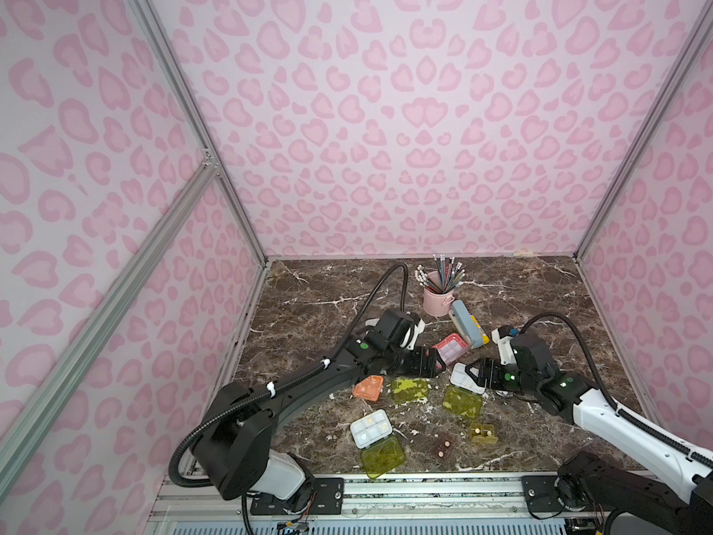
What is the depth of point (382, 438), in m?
0.826
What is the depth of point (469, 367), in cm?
80.0
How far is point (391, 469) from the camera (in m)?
0.788
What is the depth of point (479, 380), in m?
0.744
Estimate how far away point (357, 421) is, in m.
0.851
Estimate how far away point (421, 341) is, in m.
1.009
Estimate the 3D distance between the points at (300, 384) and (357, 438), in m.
0.410
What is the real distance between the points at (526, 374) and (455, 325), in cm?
36.7
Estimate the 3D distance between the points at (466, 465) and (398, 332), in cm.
39.4
